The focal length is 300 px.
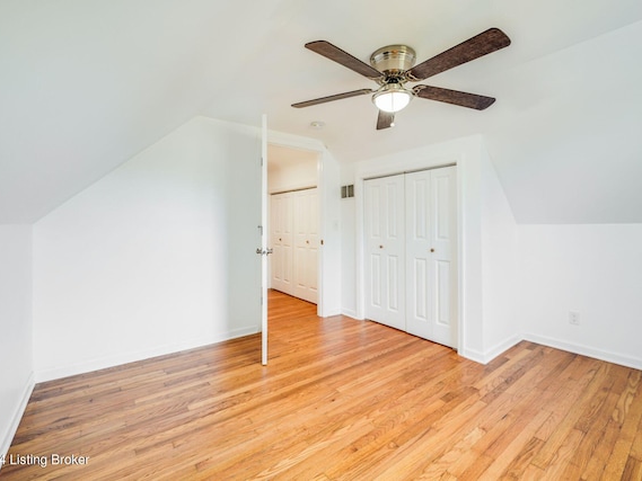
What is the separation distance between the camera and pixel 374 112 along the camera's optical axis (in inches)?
108

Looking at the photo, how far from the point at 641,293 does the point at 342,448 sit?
2.74 metres

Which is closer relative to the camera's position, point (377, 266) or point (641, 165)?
point (641, 165)

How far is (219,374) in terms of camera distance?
2.42m

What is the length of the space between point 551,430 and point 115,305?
3.24m

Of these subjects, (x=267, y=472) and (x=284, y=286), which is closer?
(x=267, y=472)

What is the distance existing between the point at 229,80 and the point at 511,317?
3.27 m

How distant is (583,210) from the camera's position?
2.59 m

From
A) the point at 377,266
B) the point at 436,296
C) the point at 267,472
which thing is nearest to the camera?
the point at 267,472

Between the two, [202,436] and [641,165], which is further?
[641,165]

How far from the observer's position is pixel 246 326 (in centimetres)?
328

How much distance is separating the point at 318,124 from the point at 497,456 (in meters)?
2.96

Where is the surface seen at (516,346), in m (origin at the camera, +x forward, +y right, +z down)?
(2.93, 1.93, 1.05)

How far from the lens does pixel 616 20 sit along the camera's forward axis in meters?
1.51

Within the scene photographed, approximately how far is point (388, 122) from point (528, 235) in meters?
2.04

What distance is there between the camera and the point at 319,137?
11.7ft

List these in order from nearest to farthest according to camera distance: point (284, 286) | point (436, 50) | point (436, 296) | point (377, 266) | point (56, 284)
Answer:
point (436, 50), point (56, 284), point (436, 296), point (377, 266), point (284, 286)

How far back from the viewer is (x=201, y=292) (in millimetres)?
2994

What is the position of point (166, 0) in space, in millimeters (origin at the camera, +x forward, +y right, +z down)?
(767, -390, -608)

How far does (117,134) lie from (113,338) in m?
1.82

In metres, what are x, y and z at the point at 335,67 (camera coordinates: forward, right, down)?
(1.97, 0.10, -1.14)

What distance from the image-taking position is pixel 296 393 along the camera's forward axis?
2.15m

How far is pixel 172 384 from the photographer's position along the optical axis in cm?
227
